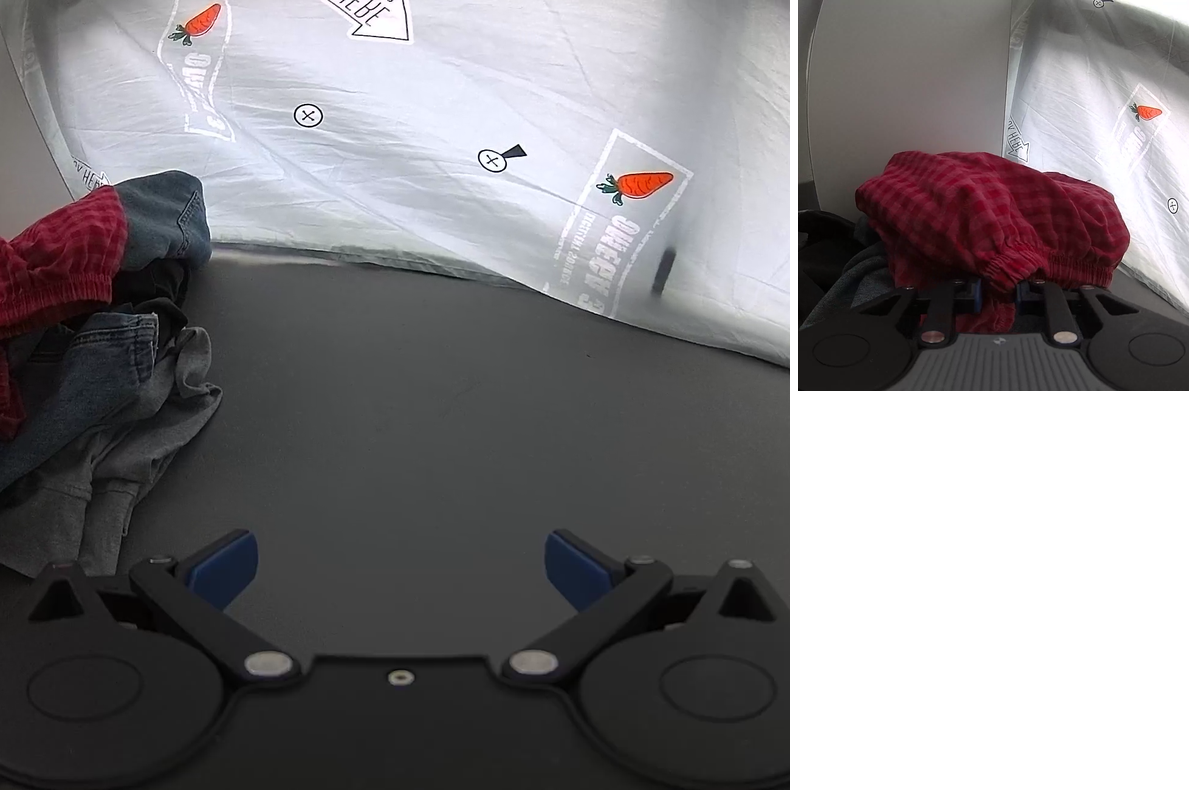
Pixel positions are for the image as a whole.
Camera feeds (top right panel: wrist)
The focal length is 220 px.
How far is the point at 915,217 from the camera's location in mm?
162

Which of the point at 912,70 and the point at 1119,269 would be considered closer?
the point at 912,70

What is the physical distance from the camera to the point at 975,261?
138mm

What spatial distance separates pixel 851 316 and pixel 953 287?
0.156ft

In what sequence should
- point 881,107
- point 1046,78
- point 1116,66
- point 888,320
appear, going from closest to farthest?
point 888,320, point 881,107, point 1116,66, point 1046,78

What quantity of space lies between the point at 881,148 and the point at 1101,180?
0.417 metres

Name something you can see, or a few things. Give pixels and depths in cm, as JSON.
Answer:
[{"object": "pale panel", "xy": [909, 90], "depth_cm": 30.4}, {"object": "black garment", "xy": [822, 225], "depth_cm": 25.7}]

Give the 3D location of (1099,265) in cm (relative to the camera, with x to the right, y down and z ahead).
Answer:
(10.0, 6.4, 19.0)

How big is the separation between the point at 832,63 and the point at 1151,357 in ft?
1.172

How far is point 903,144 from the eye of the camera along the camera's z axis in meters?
0.334

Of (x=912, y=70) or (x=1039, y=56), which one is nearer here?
(x=912, y=70)

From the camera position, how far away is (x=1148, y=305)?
357mm

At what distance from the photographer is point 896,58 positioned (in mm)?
263

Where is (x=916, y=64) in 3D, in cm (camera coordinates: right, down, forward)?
(-11.9, -20.6, 29.3)

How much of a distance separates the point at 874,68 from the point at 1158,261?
62.8 cm

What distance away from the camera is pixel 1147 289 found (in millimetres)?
398

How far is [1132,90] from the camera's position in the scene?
0.338m

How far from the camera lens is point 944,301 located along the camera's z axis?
0.079 m
